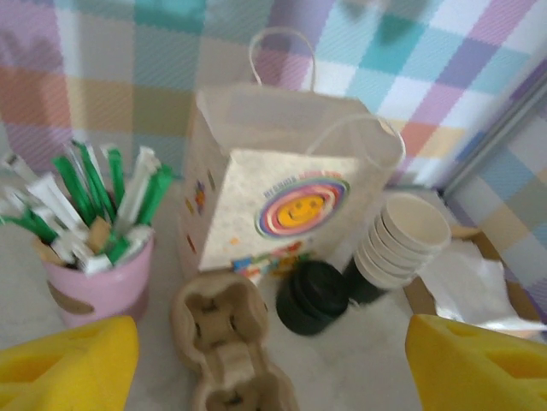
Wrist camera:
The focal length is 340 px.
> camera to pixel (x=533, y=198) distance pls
0.719 m
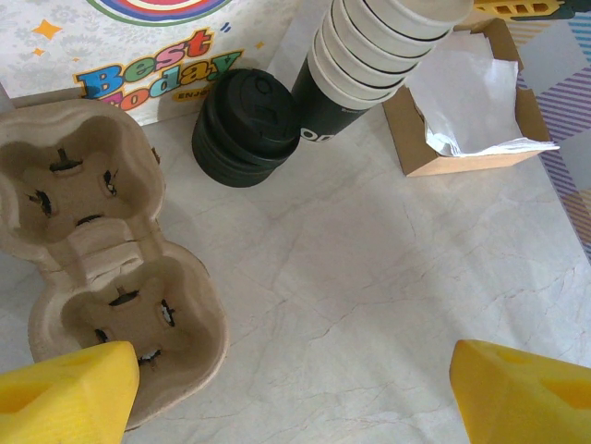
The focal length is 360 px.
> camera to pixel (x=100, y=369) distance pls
0.077 m
